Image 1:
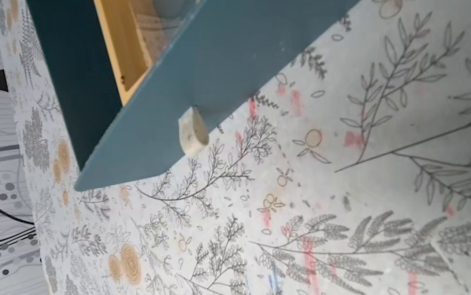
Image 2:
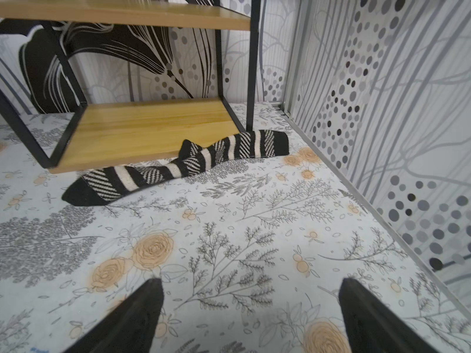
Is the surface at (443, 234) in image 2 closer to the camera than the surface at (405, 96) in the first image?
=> No.
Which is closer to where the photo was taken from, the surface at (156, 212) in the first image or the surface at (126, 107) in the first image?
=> The surface at (126, 107) in the first image.
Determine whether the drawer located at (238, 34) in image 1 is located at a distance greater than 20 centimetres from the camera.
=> No.
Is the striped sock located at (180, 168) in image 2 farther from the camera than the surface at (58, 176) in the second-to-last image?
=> No.
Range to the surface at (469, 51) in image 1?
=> 12.0 centimetres.
